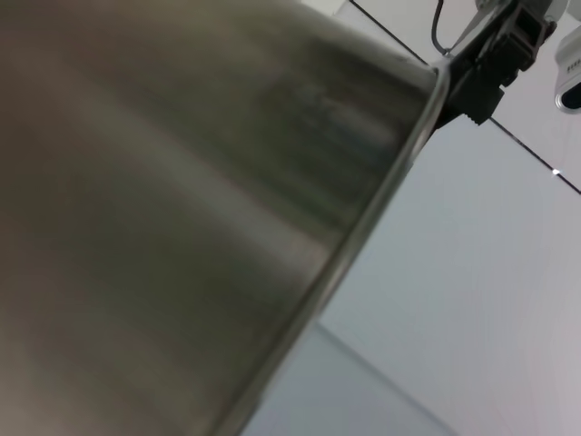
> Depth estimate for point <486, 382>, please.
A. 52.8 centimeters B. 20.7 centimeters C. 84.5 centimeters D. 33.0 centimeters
C
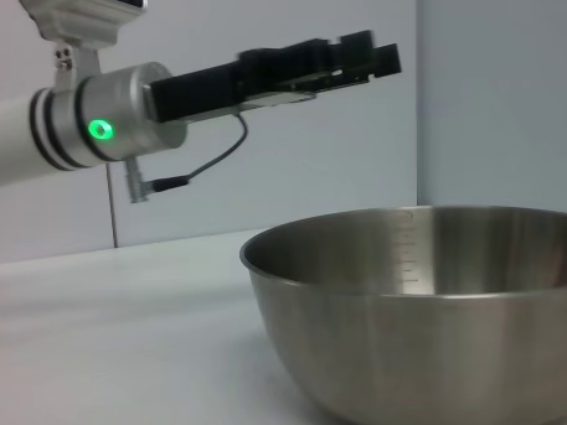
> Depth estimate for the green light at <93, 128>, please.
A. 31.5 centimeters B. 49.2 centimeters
B
